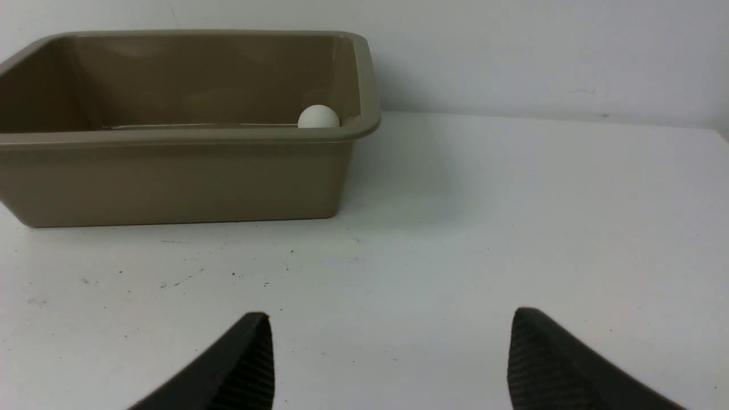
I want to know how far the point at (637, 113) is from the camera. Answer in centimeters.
Approx. 55.9 cm.

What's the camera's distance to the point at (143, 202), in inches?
Approx. 14.8 in.

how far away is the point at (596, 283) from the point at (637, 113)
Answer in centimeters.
Approx. 28.9 cm.

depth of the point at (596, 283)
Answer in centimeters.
Approx. 35.5 cm.

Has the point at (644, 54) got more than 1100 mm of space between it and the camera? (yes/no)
No.

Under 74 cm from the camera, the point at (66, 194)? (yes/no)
Yes.

